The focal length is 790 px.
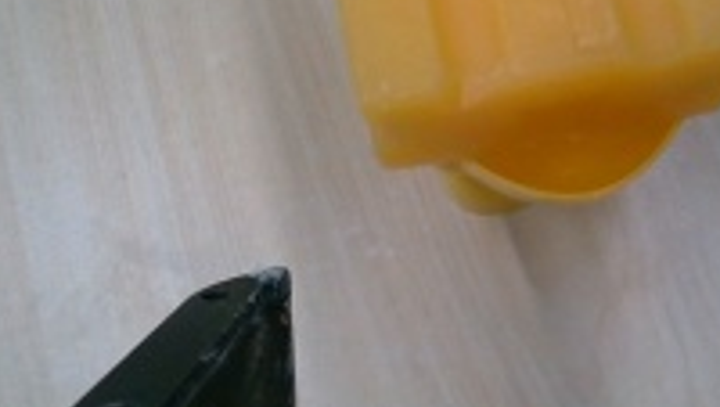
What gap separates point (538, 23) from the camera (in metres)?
0.129

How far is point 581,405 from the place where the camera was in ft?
0.619

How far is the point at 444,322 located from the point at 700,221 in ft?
0.244

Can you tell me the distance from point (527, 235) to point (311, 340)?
0.063m

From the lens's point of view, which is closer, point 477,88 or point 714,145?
point 477,88

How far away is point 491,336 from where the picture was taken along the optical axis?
0.650ft

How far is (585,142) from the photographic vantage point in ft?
0.481

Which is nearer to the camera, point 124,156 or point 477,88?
point 477,88

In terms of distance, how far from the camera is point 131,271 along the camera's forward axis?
220 mm

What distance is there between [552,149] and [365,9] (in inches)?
1.73

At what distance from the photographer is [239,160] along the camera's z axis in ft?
0.743

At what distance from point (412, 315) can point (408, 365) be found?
1.3 centimetres

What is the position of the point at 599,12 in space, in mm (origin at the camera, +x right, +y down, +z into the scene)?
(40, -32, 128)

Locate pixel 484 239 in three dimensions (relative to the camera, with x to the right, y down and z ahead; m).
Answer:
(0.034, 0.010, 0.207)

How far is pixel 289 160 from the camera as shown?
8.82 inches

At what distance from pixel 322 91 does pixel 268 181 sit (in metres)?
0.030

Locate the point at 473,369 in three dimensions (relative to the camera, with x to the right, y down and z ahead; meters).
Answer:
(0.029, 0.042, 0.196)

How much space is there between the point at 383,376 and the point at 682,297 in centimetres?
8.1

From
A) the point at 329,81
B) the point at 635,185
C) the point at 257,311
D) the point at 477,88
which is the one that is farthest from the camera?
the point at 329,81

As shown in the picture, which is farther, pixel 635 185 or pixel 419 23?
pixel 635 185

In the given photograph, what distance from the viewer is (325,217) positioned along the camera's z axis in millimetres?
217

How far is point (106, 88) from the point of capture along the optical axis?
0.790ft

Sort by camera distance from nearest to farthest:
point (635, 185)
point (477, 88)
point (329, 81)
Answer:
point (477, 88) → point (635, 185) → point (329, 81)
